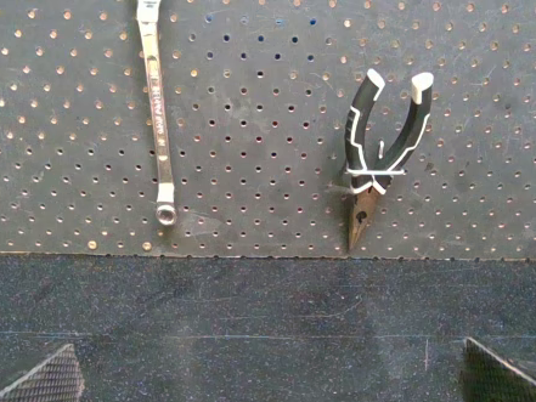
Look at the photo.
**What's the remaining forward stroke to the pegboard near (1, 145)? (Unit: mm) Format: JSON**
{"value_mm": 237}

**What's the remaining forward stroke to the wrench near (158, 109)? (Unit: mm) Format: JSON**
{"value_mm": 237}

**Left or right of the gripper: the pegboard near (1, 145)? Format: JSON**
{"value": "left"}

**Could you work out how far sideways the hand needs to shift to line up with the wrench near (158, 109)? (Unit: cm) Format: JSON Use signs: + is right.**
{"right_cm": -9}

